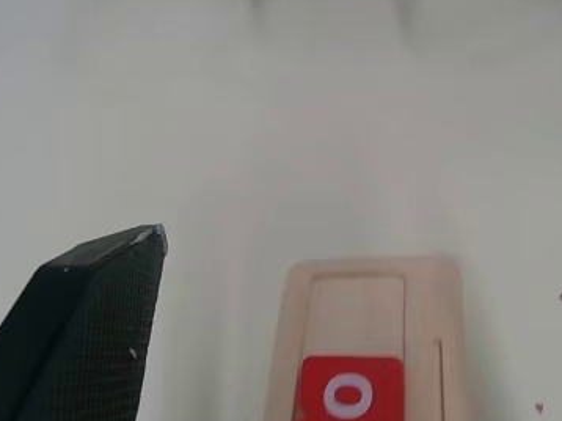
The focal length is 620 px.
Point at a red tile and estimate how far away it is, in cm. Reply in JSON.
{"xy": [350, 402], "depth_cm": 15.9}
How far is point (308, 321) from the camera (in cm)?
19.0
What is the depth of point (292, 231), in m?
0.247
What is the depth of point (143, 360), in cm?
9.2
